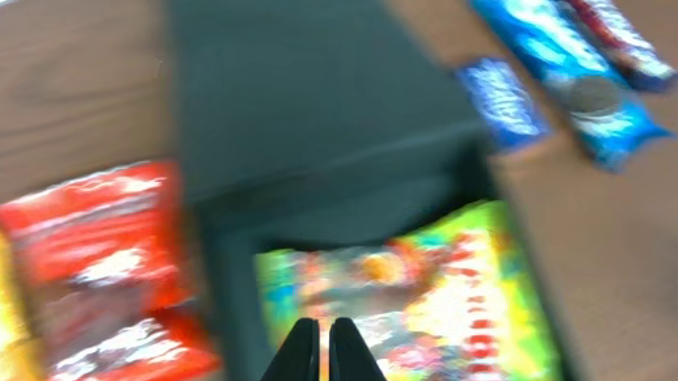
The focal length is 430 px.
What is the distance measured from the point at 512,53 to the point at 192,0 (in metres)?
0.29

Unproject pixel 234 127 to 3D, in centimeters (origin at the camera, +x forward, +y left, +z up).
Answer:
(28.6, 7.1, 4.3)

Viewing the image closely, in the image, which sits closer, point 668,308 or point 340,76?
point 340,76

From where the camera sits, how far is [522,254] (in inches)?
10.99

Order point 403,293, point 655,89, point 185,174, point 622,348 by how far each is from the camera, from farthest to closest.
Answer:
point 655,89 → point 622,348 → point 403,293 → point 185,174

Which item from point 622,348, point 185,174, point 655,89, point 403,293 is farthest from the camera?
point 655,89

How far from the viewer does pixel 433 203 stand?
33.4 centimetres

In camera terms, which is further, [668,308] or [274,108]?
[668,308]

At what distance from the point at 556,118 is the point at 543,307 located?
0.17 meters

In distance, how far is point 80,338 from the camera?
26.7 cm

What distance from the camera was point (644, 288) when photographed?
329mm

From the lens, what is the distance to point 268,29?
36.2 centimetres

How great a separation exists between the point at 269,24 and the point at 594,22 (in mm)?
274

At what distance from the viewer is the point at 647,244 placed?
1.111 ft

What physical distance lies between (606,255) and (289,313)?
9.72 inches

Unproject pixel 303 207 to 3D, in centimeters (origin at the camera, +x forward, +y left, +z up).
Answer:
(31.0, 2.6, -1.2)

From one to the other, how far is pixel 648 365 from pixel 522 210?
0.14 metres

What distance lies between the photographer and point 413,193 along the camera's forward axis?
0.33 meters

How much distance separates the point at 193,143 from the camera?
282 millimetres

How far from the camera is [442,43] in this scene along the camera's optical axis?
379 millimetres

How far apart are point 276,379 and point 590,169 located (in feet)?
1.19

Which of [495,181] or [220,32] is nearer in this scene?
[495,181]

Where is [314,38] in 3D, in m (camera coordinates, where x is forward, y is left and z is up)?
(0.342, 0.020, 0.123)
